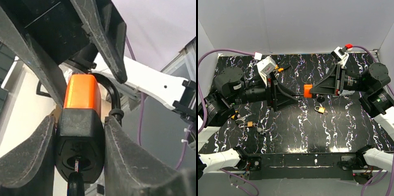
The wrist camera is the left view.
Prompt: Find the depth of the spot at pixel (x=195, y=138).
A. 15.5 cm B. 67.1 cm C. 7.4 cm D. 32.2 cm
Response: B. 67.1 cm

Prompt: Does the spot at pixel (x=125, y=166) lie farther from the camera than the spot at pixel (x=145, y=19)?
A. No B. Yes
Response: A. No

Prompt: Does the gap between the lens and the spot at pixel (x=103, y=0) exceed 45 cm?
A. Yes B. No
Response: B. No

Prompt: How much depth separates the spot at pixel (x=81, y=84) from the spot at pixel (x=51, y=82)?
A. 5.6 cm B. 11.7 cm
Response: A. 5.6 cm

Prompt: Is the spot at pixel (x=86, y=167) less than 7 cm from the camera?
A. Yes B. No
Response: B. No

